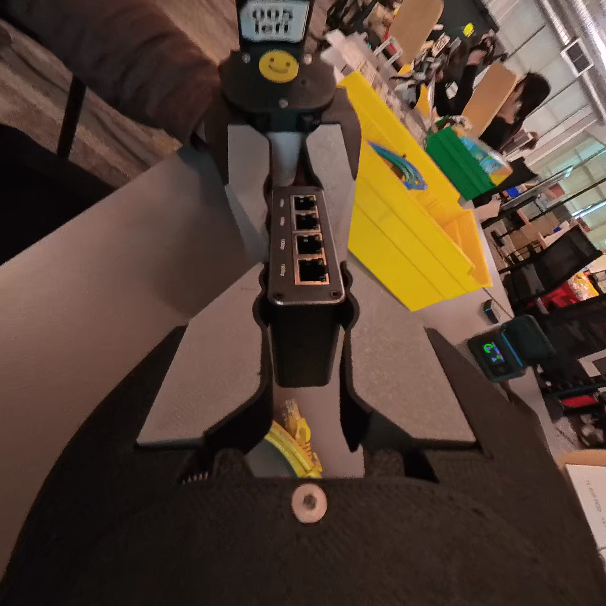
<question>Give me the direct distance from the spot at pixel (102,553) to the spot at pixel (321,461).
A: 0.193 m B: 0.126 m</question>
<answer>A</answer>
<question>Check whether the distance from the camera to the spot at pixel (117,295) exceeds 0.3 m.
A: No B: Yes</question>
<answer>A</answer>
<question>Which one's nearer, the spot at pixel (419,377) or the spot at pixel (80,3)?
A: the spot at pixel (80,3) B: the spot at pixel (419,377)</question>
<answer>B</answer>
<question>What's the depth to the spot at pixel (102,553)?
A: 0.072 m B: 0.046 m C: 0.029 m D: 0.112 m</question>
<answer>B</answer>
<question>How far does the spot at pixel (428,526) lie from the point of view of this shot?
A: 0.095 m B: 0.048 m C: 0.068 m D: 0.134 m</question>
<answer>B</answer>
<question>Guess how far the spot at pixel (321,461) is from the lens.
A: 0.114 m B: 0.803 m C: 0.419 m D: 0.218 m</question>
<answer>D</answer>
